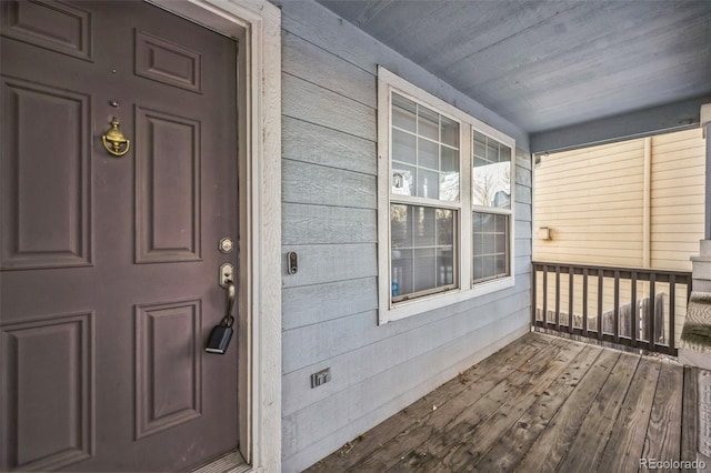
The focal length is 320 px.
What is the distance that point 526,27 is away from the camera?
5.96 feet

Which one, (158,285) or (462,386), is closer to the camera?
(158,285)

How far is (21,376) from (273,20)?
1654 millimetres

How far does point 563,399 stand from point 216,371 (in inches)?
92.3

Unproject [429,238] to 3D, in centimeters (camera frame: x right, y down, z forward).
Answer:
(57, 1, 246)

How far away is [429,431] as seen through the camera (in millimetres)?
1909

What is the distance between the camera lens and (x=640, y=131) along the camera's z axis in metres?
3.02

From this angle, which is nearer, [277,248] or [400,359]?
[277,248]

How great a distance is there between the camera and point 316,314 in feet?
5.39

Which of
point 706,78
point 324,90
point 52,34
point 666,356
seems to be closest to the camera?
point 52,34

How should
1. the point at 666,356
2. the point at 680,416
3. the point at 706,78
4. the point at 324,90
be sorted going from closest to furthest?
the point at 324,90 → the point at 680,416 → the point at 706,78 → the point at 666,356

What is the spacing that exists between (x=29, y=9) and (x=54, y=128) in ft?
1.24

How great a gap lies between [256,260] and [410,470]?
131 centimetres

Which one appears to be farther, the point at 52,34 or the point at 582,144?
the point at 582,144

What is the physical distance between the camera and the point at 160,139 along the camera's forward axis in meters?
1.25

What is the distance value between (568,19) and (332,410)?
2.51 m

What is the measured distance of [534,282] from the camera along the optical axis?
381cm

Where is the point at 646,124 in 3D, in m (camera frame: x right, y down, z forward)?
(2.74, -1.05, 2.98)

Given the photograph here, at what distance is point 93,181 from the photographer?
3.69 ft

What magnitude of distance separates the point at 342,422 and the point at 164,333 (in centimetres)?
108

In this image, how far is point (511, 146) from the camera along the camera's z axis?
3.34 metres

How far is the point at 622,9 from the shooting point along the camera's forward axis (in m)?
1.65

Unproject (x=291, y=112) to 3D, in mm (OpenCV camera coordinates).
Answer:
(-310, -601, 1534)
